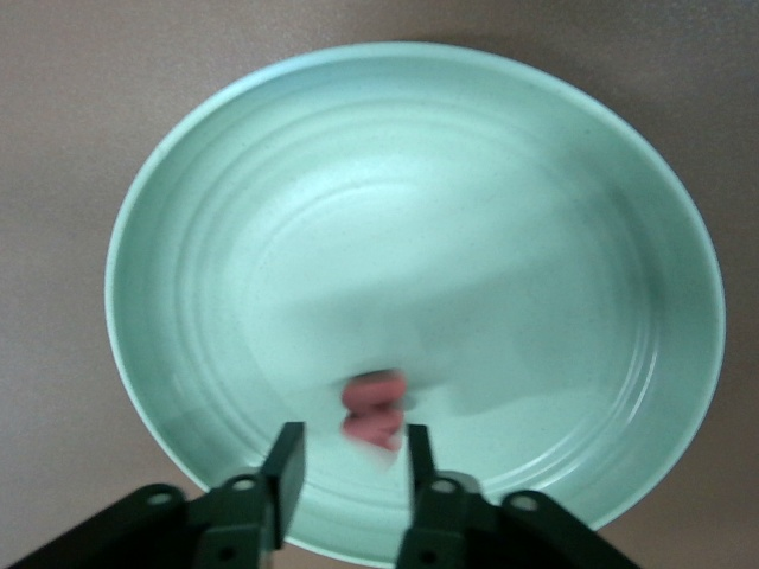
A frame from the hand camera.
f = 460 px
**The green plate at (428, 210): nearer than 20 centimetres to the end effector's fingertips? Answer in JSON.**
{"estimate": true}

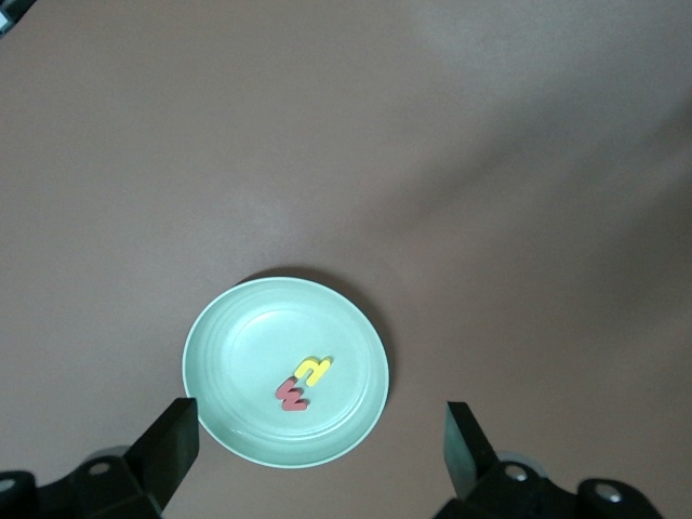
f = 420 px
**The blue plate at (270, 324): nearer than 20 centimetres to the end effector's fingertips? Answer in JSON.**
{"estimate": false}

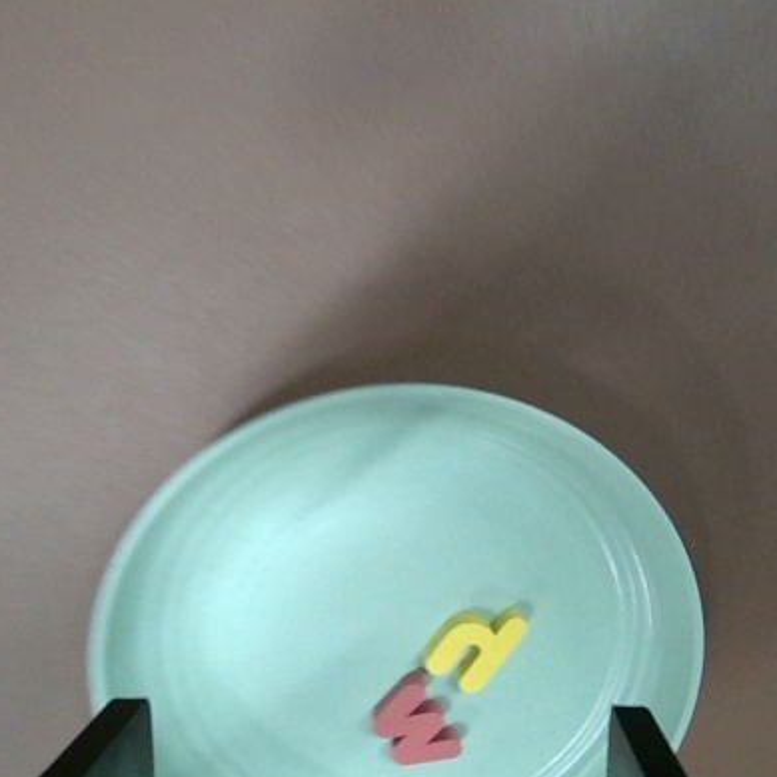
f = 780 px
**The green plate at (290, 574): nearer than 19 centimetres to the end effector's fingertips? Answer in JSON.**
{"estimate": true}

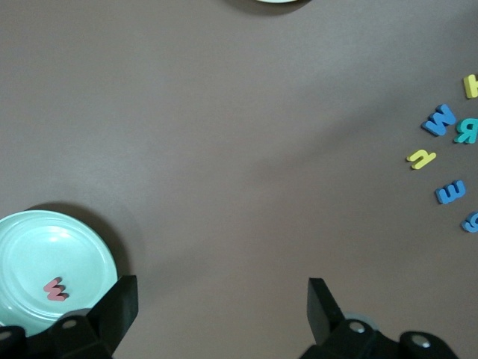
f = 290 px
**The blue plate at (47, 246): nearer than 90 centimetres to the end effector's fingertips? Answer in JSON.**
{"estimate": true}

